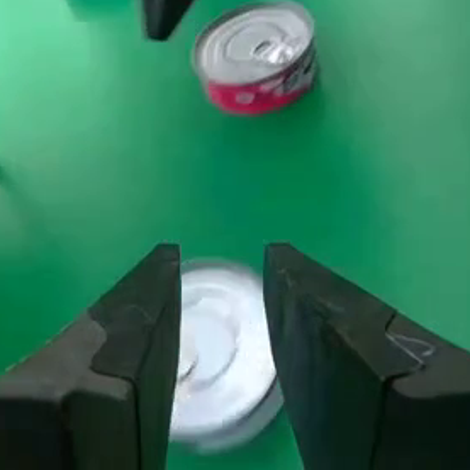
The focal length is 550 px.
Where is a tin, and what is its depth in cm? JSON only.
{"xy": [257, 65], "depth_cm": 36.4}
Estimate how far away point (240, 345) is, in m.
0.253
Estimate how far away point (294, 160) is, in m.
0.346
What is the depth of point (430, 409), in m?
0.050
